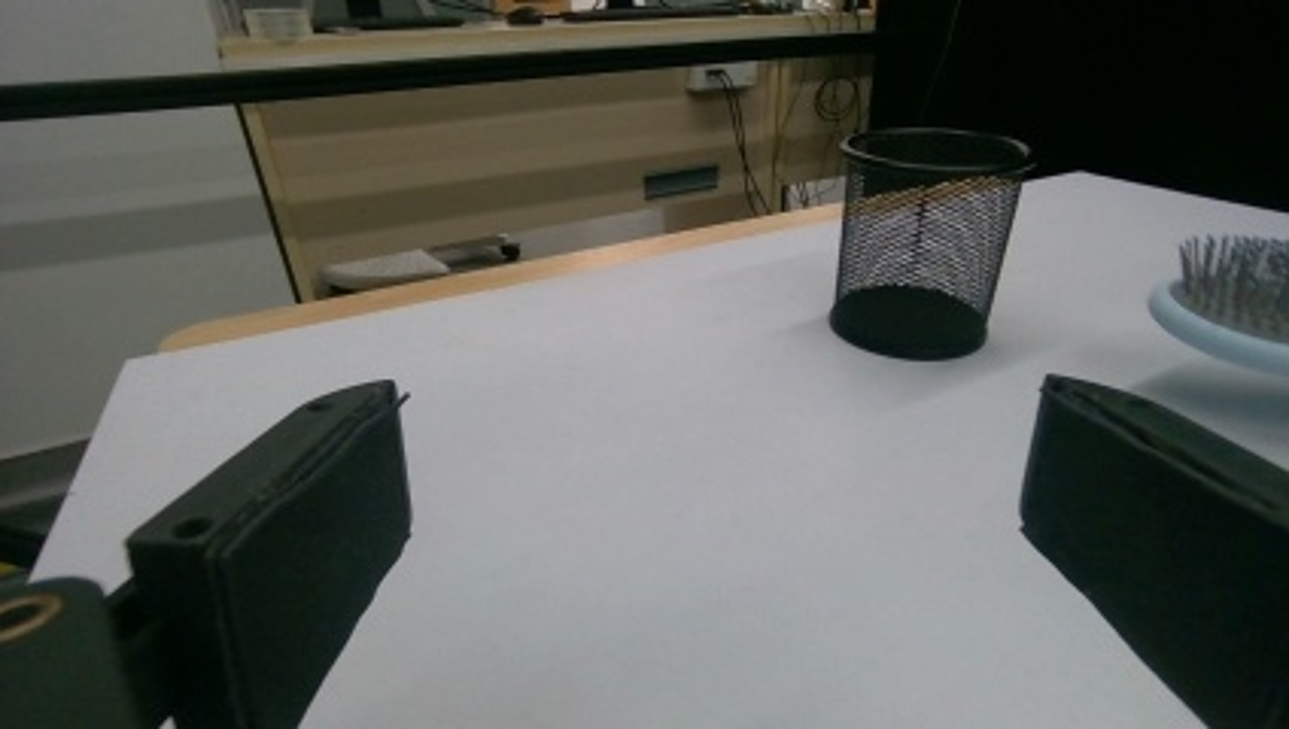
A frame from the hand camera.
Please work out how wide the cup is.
Around 7.7cm

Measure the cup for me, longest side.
Around 12.6cm

